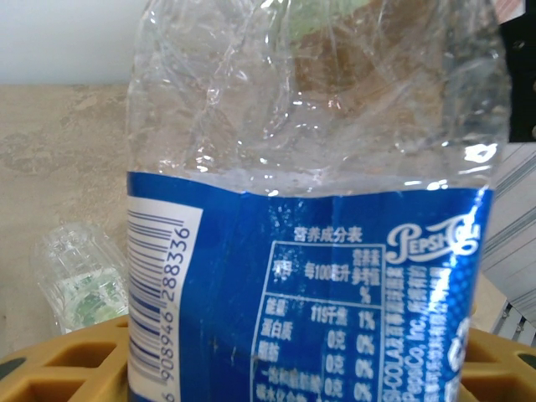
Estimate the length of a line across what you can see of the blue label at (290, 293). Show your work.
Physical span ≈ 5.3 cm
Endpoints: (130, 286), (471, 303)
Span in pixels = √((471 - 130)² + (303 - 286)²) = 341 px
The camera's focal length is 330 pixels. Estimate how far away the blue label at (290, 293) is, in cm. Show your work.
Depth = focal length · physical span / span in pixels = 330 · 5.3 / 341 = 5.1 cm
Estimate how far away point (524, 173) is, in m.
0.60
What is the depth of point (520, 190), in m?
0.61
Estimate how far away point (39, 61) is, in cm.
50.8
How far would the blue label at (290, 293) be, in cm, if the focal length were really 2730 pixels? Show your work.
Depth = focal length · physical span / span in pixels = 2730 · 5.3 / 341 = 42.4 cm
